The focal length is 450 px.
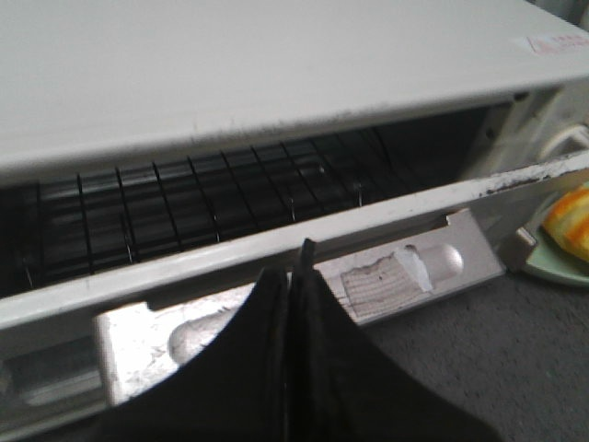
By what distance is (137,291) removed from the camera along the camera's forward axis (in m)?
0.159

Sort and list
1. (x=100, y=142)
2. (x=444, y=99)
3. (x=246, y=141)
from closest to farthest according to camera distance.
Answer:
(x=100, y=142)
(x=246, y=141)
(x=444, y=99)

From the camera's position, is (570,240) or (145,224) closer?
(145,224)

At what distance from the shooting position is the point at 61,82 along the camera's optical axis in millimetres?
162

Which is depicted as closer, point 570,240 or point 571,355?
point 571,355

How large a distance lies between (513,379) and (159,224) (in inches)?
10.84

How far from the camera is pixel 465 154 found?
0.277 m

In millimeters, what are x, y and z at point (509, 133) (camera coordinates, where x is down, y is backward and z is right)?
(-36, -240, 113)

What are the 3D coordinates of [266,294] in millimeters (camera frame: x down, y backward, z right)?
(21, -103, -7)

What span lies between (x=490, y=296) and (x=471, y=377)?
3.02 inches

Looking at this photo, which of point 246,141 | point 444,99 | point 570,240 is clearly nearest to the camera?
point 246,141

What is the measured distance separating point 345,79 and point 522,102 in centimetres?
10.0

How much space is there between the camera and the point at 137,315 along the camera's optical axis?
15.8 centimetres

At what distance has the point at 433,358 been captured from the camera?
0.317 m

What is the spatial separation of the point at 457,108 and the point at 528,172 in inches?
3.13

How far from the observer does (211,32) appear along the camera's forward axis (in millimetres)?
203

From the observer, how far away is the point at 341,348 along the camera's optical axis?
0.078m

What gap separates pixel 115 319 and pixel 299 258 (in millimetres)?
73

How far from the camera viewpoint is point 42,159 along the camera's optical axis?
0.133 metres

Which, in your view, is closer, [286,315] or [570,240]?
[286,315]

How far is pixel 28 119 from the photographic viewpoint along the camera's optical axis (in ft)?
0.472

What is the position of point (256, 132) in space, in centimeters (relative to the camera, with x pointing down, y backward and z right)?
(-2.4, -15.7, -1.4)

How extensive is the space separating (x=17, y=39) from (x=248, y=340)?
0.560 feet
